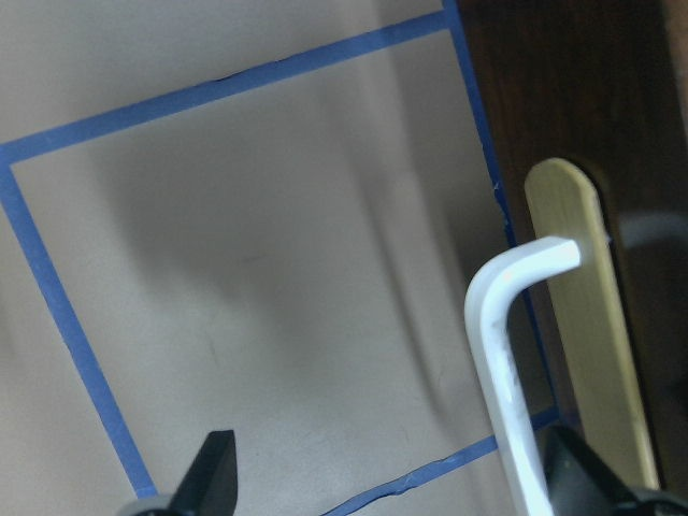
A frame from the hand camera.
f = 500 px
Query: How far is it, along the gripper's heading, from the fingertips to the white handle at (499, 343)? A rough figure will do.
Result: around 1 centimetre
